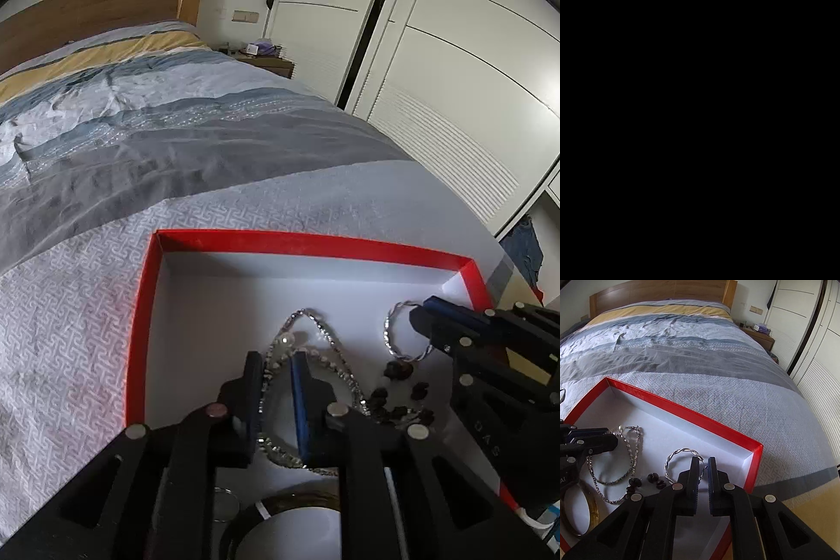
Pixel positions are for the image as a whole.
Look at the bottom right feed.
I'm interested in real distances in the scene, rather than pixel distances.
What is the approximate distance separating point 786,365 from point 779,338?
14.62 inches

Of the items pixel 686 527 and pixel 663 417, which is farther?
pixel 663 417

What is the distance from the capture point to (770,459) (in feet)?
0.452

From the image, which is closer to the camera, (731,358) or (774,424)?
(774,424)

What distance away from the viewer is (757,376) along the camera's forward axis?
0.826 feet

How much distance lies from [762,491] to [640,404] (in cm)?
16.9

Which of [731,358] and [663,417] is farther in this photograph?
[731,358]

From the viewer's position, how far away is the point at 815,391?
0.689 meters

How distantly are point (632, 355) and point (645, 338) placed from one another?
15.9cm

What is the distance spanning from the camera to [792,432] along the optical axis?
0.554ft

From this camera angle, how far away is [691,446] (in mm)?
136

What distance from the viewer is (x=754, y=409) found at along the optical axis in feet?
0.605

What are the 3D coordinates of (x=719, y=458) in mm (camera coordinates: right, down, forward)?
(20, 39, 130)

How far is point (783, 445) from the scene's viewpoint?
0.153 metres

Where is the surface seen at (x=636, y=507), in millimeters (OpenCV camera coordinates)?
(-35, 47, 54)

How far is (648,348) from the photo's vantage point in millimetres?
286

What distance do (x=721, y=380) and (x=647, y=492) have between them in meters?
0.196
